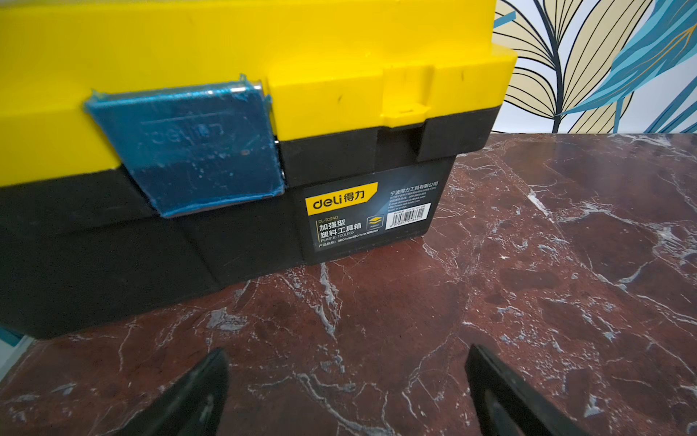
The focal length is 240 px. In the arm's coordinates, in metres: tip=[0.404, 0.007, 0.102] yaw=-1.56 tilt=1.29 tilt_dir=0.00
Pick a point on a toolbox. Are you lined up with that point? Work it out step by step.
Toolbox: pixel (228, 141)
Where the gripper would land if it went straight down: (344, 411)
Offset right in the picture ≈ -0.056 m
Offset up in the picture ≈ 0.071 m
Picture right, in the arm's axes = (cos(yaw), sin(yaw)) = (cos(-1.56), sin(-1.56)) = (0.011, -1.000)
Picture up, in the arm's axes = (-sin(yaw), cos(yaw)) = (1.000, 0.011)
Move = offset right × picture right + offset up × picture up = -0.056 × (0.011, -1.000) + 0.071 × (1.000, 0.011) = (0.070, 0.057) m
New position = tip + move = (0.404, 0.007) + (0.070, 0.057) = (0.474, 0.064) m
Length of the move = √(0.070² + 0.057²) = 0.090 m
Lined up (within 0.02 m)? 0.090 ≥ 0.02, so no
